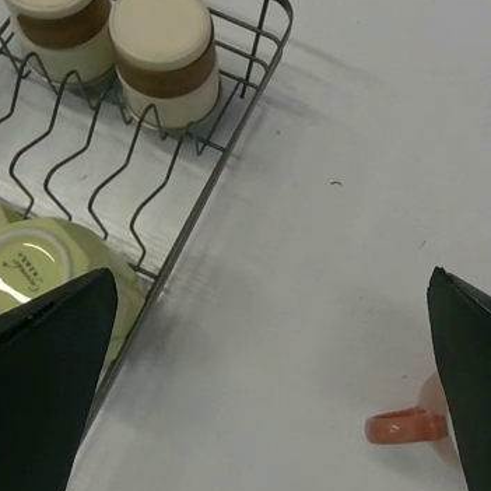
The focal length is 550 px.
Q1. If someone crossed the pale yellow handled mug @ x=24, y=256 over to the gripper's opposite side, would it move left or right as seen by the camera?
A1. right

Q2. Moving the pale yellow handled mug @ x=24, y=256 which way, right or left, would make it less off-centre in the picture?
A2. right

Q3. Quick one, camera's view: which side of the salmon-pink mug @ x=423, y=421 is closer to the gripper, left or right?
A3. left

Q4. In a top-to-bottom list of what's in the photo, would the salmon-pink mug @ x=423, y=421 be placed after the pale yellow handled mug @ x=24, y=256?
A4. yes

Q5. Starting a slow downward pan at the top of the picture, which would a viewer see before the other: the salmon-pink mug @ x=423, y=421 or the pale yellow handled mug @ x=24, y=256?
A5. the pale yellow handled mug

